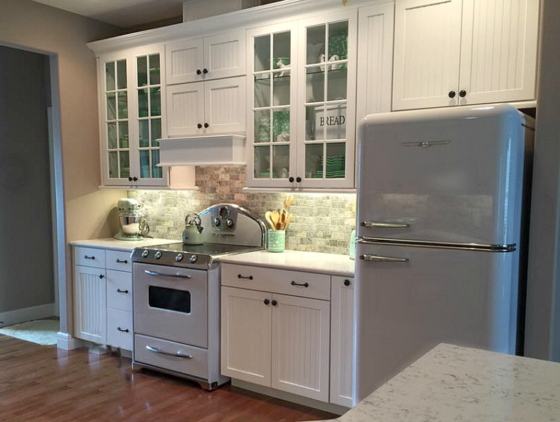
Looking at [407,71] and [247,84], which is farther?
[247,84]

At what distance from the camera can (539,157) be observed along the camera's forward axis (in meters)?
2.23

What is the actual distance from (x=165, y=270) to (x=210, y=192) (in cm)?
88

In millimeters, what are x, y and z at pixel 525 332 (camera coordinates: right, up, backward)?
(1153, -572, -2279)

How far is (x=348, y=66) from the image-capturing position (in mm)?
2959

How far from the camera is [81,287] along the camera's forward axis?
13.4 feet

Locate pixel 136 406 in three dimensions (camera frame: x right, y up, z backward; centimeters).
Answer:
(-89, -121, -301)

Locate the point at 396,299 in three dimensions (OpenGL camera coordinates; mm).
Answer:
(550, -417, -2293)

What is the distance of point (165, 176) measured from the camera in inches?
152

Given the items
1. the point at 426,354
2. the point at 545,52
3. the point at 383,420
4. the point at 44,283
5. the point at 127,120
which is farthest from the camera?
the point at 44,283

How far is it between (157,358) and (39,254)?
7.60 ft

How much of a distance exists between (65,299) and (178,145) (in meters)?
1.71

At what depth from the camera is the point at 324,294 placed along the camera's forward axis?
2848mm

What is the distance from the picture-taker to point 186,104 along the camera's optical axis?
370 centimetres

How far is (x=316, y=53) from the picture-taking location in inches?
123

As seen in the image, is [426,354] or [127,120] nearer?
[426,354]

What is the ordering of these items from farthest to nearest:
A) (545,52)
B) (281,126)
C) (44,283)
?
(44,283) > (281,126) > (545,52)

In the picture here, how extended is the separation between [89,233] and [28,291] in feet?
4.25

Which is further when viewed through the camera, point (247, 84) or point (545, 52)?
point (247, 84)

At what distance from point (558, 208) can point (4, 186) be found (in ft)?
15.4

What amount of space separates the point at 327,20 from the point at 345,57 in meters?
0.27

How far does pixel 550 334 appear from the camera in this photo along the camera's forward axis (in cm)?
221

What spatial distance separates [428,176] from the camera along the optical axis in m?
2.19
